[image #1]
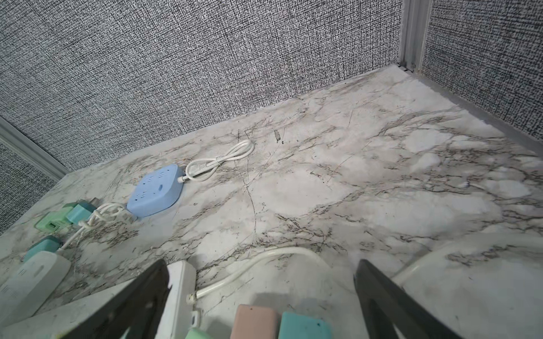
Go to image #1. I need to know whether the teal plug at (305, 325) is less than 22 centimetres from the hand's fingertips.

yes

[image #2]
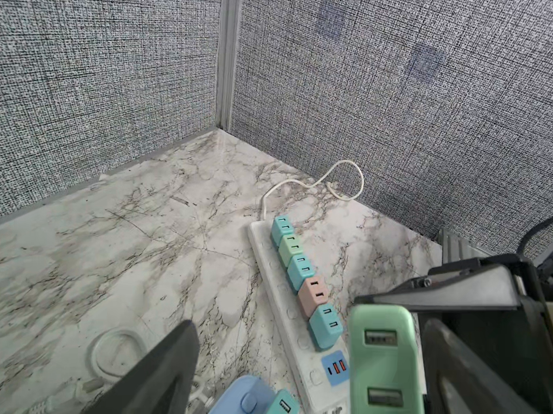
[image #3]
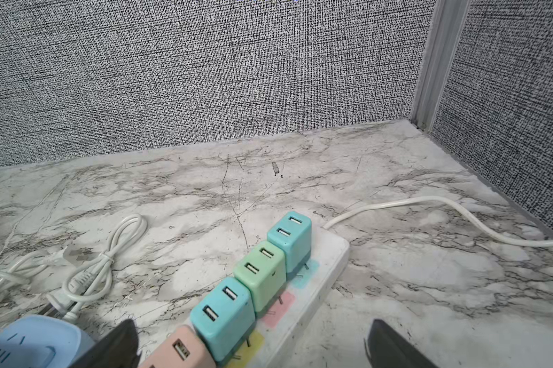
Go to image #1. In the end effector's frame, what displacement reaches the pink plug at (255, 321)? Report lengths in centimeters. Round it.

Shift 1 centimetre to the left, 11 centimetres down and 3 centimetres forward.

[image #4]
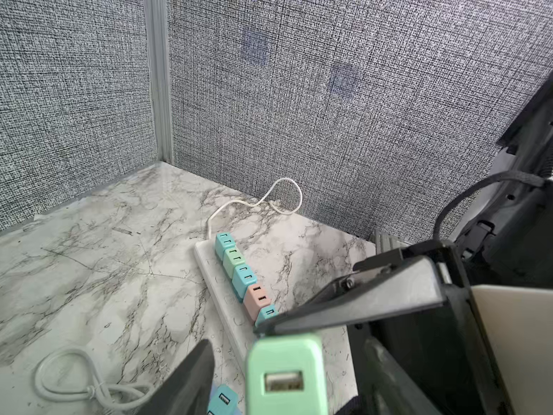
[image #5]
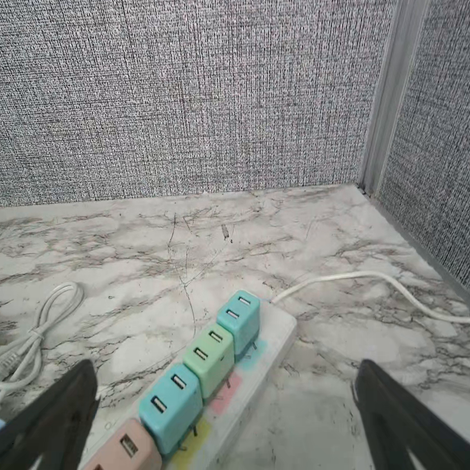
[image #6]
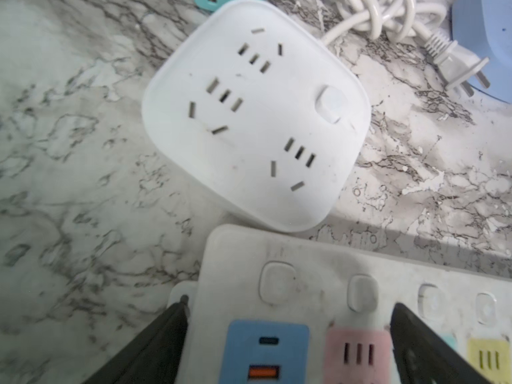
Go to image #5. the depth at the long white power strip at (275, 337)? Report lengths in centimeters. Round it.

27 centimetres, roughly.

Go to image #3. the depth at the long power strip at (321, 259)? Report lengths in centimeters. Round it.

24 centimetres, roughly.

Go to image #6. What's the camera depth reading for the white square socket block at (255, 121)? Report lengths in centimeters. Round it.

Depth: 10 centimetres.

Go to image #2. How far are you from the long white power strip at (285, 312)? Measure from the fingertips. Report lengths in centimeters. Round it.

Around 32 centimetres, I'd say.

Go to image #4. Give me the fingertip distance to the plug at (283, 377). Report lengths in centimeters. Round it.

Something like 2 centimetres.

